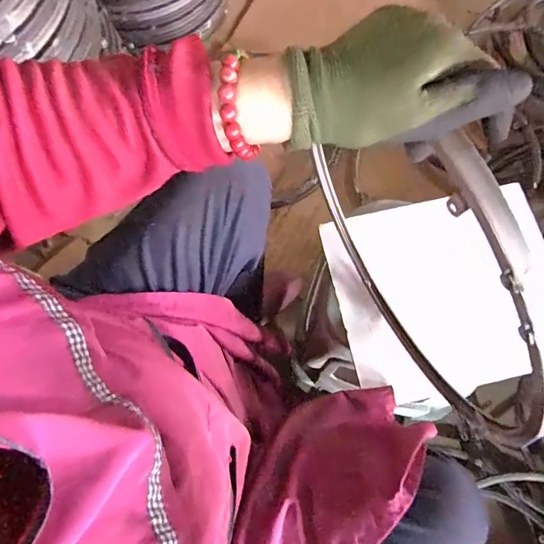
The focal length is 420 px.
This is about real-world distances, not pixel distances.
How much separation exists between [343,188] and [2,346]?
2.994 feet

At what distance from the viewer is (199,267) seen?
525 millimetres

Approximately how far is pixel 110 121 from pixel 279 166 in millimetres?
839

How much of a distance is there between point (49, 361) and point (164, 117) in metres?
0.15

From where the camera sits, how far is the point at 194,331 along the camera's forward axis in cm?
50.0

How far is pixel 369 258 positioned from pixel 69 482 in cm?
54.3

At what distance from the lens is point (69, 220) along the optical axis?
1.053 feet

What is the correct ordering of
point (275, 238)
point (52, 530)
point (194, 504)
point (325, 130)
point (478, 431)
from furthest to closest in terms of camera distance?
point (275, 238) → point (478, 431) → point (194, 504) → point (325, 130) → point (52, 530)

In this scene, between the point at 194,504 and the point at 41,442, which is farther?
the point at 194,504

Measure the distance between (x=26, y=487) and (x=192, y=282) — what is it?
338 millimetres

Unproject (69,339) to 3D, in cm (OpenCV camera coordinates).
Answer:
(-12.6, 4.3, 27.2)

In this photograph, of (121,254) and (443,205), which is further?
(443,205)

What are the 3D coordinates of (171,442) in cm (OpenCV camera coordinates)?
(-7.6, 12.9, 31.9)

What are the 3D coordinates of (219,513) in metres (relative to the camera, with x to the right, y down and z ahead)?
(-0.043, 0.200, 0.343)

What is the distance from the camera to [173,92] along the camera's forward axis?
0.793 ft

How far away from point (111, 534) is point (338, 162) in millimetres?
919

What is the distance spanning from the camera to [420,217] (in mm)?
652

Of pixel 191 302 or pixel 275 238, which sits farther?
pixel 275 238

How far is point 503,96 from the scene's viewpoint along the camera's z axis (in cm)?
21.2

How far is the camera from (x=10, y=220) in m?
0.29

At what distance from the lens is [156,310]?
0.49 metres

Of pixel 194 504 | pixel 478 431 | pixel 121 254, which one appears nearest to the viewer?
pixel 194 504

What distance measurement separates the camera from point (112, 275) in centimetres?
50.1
